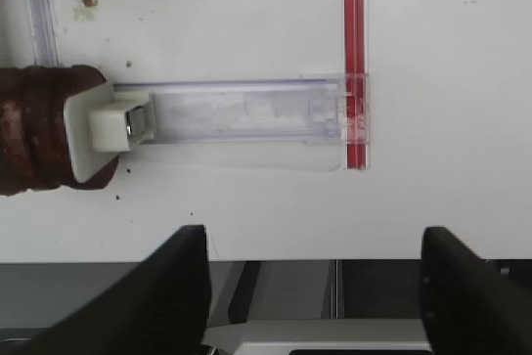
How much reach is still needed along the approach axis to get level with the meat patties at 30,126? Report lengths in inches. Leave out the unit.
3.9
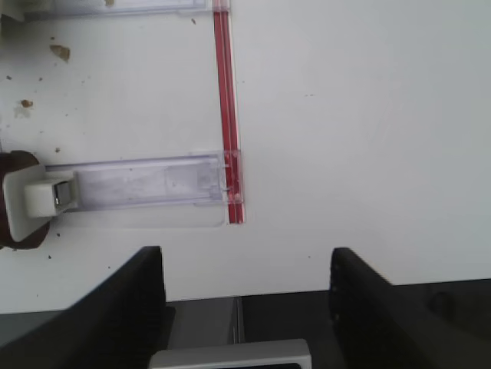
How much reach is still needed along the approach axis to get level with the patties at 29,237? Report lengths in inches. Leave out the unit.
4.1
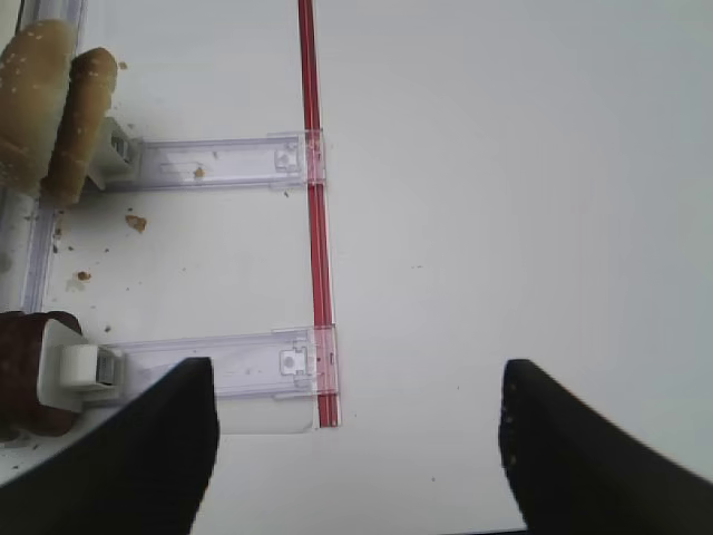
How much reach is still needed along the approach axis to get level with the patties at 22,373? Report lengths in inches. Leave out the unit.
4.3
